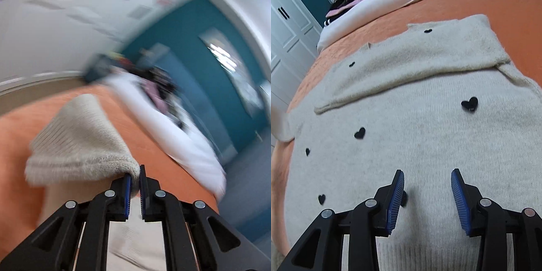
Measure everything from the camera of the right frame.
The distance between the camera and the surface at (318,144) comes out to 26.8 centimeters.
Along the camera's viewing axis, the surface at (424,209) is 13.5 centimeters out.
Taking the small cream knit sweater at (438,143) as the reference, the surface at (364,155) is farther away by 4.0 centimeters.
